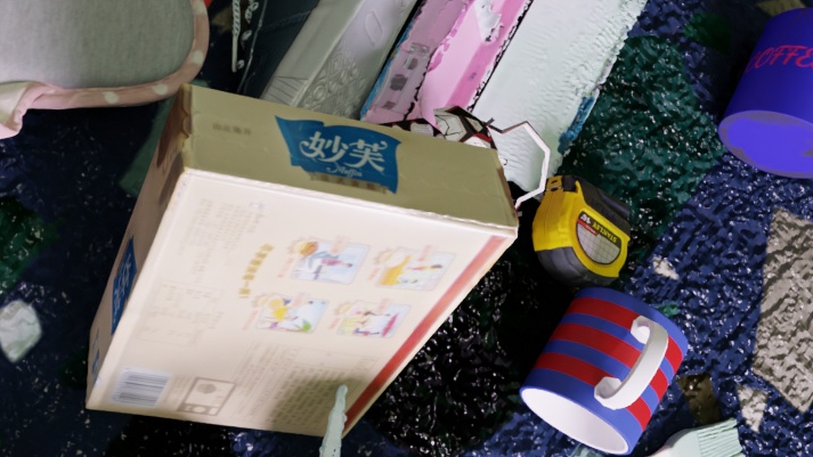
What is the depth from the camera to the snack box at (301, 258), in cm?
52.1
